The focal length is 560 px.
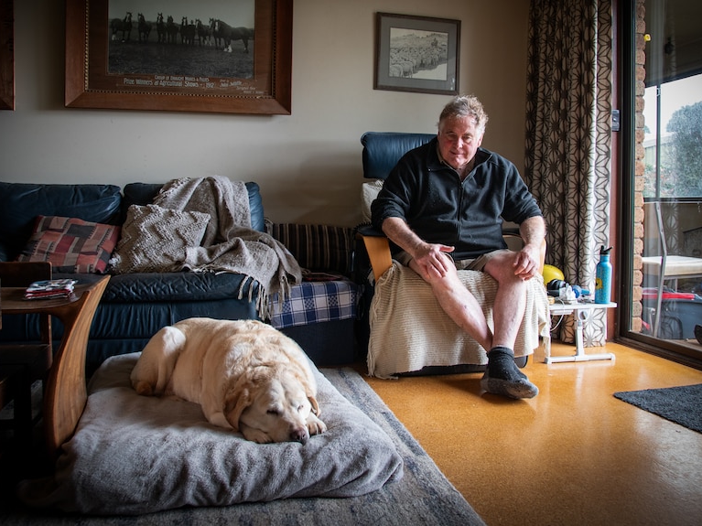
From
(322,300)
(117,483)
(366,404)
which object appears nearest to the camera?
(117,483)

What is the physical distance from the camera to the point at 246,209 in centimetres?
317

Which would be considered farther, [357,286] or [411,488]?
[357,286]

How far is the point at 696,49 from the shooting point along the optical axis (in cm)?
302

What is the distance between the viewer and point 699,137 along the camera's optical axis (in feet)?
9.89

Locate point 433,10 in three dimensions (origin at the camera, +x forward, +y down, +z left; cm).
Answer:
(379, -170, -55)

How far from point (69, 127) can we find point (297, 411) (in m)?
2.73

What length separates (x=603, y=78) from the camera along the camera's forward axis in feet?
10.6

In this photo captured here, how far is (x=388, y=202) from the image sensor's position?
2.75m

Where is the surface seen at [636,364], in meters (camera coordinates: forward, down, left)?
(2.94, 0.53, -1.48)

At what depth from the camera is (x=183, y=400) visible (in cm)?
184

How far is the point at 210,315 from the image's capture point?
2.51 meters

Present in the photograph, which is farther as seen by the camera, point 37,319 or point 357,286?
point 357,286

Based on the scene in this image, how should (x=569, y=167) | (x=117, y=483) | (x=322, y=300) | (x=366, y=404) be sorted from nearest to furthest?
(x=117, y=483) < (x=366, y=404) < (x=322, y=300) < (x=569, y=167)

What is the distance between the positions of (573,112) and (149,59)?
2.56 meters

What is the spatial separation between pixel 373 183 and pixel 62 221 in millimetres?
1739

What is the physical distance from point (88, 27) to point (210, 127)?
34.9 inches

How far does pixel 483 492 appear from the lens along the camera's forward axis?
60.6 inches

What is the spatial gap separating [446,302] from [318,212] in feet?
4.86

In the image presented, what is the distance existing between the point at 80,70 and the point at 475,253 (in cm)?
253

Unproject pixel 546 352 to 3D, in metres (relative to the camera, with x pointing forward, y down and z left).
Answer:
(2.92, 0.46, -1.01)

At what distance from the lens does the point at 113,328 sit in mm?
2423

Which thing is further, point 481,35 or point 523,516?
point 481,35
